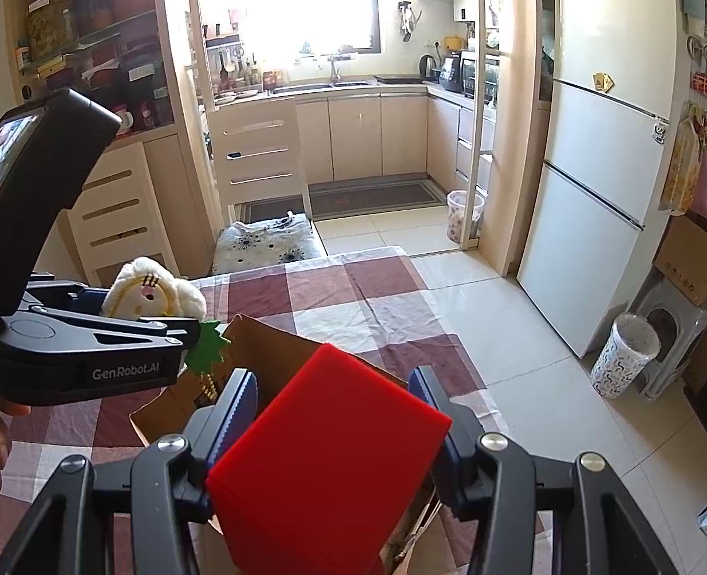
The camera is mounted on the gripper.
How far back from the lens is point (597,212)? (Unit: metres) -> Roughly 1.05 m from the viewpoint.
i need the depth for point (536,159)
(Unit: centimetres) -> Approximately 134 cm.
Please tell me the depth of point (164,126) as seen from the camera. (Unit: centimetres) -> Somewhere near 98 cm.
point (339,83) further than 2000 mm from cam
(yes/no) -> yes
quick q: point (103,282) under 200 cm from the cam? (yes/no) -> yes
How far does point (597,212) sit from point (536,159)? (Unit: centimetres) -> My estimate is 42 cm.
